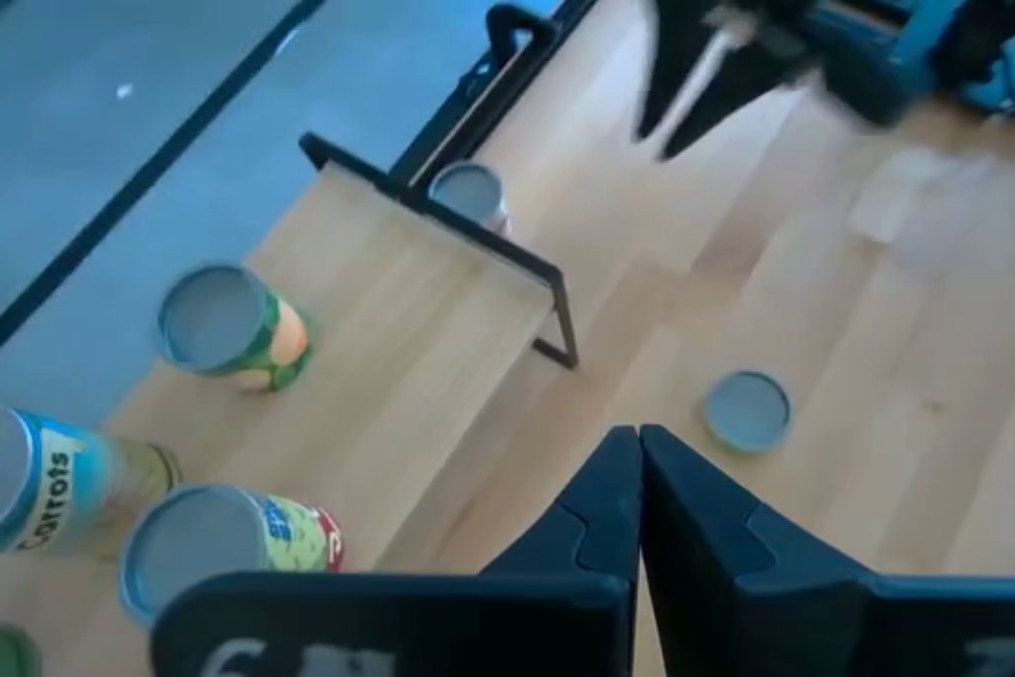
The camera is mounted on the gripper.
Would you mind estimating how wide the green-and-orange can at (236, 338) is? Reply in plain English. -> 58 millimetres
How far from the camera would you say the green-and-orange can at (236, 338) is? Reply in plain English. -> It's 333 millimetres away.
